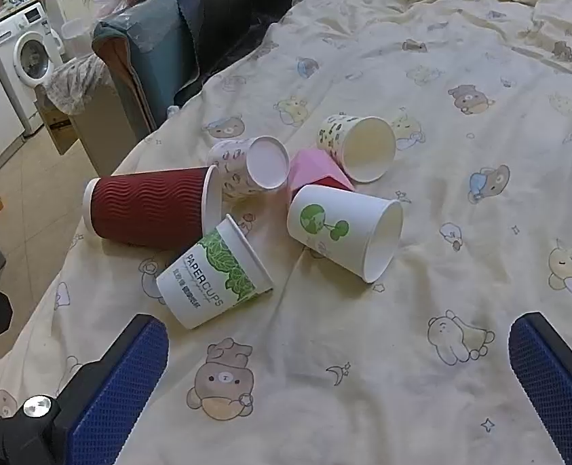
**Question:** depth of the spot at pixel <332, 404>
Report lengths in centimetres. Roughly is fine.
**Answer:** It's 27cm away.

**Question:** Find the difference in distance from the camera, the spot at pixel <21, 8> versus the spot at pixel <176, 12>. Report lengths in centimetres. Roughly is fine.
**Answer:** About 152cm.

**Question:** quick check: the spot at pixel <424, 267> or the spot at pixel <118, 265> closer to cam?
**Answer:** The spot at pixel <424, 267> is the nearer one.

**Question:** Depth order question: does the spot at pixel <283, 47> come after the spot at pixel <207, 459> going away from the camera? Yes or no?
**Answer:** Yes

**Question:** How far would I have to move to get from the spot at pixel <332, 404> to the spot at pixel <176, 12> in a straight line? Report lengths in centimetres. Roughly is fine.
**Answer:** Around 68cm.

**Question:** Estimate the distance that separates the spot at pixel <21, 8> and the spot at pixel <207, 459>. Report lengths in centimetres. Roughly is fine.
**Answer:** Estimated: 313cm.

